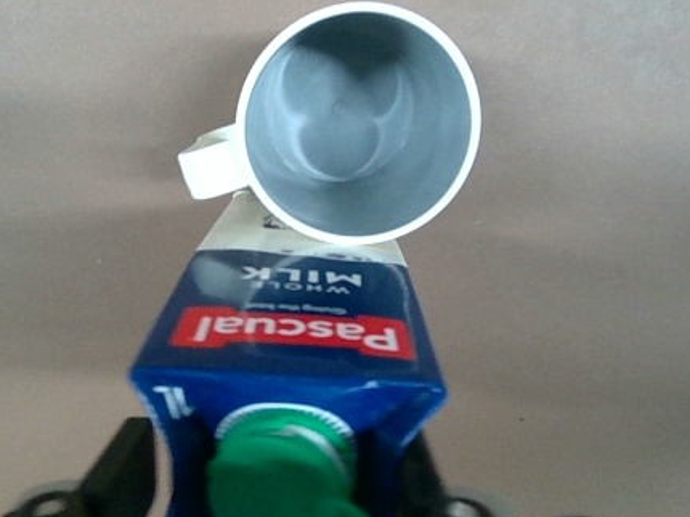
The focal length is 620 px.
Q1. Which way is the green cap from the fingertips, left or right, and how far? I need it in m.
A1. right by 0.004 m

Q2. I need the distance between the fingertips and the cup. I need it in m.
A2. 0.177 m

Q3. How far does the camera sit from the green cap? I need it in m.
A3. 0.125 m

